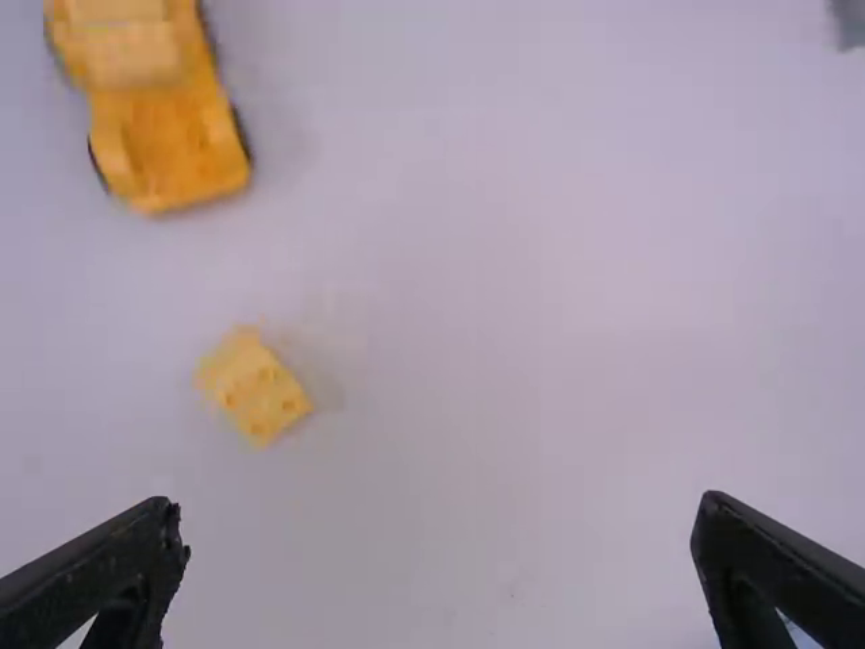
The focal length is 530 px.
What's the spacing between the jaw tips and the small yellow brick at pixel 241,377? 6.1 inches in a straight line.
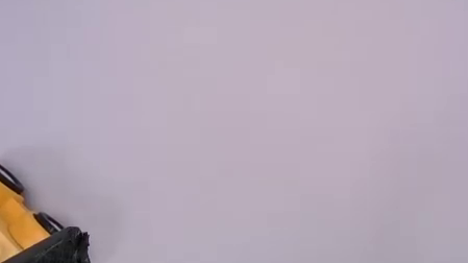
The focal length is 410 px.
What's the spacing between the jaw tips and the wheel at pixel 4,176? 7.8 inches in a straight line.
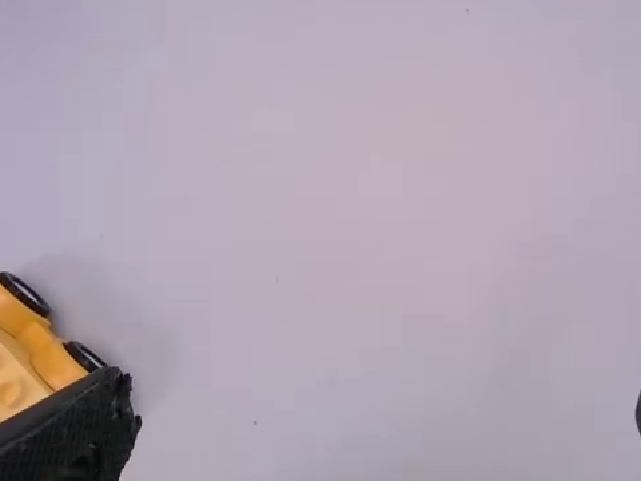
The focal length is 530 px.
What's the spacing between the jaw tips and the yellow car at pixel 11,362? 6.8 inches in a straight line.
